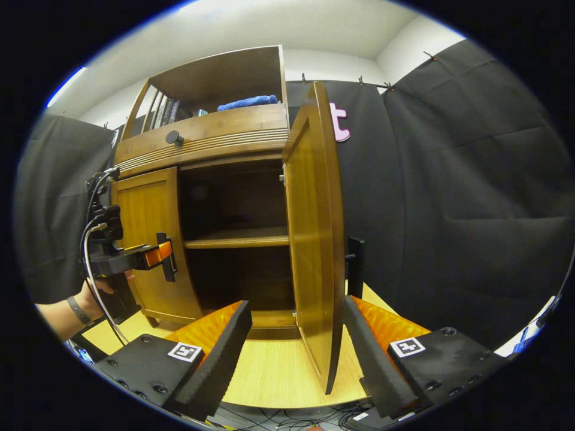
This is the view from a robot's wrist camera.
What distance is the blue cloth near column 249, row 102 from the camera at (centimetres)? 46 centimetres
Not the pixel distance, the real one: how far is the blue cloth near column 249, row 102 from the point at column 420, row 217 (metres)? 1.05 metres
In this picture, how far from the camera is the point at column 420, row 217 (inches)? 36 inches
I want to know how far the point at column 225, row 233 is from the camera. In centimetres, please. 61 centimetres
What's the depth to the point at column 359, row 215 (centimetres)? 101 centimetres
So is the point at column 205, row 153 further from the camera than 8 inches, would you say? Yes
